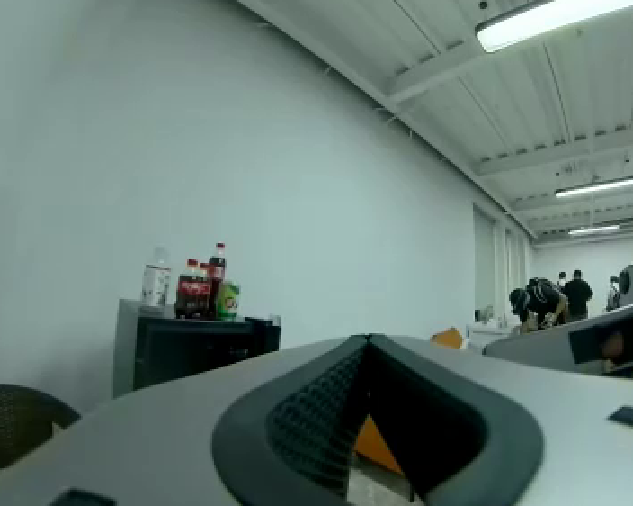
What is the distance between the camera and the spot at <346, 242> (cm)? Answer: 184.9
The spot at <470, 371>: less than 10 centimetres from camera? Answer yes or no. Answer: yes
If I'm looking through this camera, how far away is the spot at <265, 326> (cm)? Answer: 84.8
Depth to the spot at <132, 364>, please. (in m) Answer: 0.631
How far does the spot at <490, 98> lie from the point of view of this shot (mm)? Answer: 1826
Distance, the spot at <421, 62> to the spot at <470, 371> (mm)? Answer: 2280
